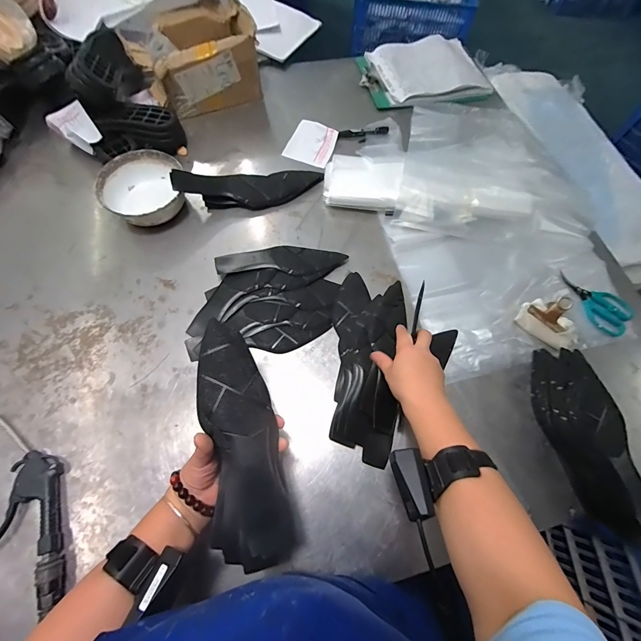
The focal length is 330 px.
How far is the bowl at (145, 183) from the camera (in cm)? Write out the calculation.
Endpoints: (95, 195), (184, 195)
Real size ≈ 16.9 cm
Apparent size = 184 - 95 = 89 px
Distance from the camera = focal length × real size / apparent size = 330 × 16.9 / 89 = 62.7 cm
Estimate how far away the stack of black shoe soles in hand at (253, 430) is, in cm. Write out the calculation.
Endpoints: (226, 324), (253, 573)
Real size ≈ 28.6 cm
Apparent size = √((253 - 226)² + (573 - 324)²) = 250 px
Distance from the camera = focal length × real size / apparent size = 330 × 28.6 / 250 = 37.8 cm
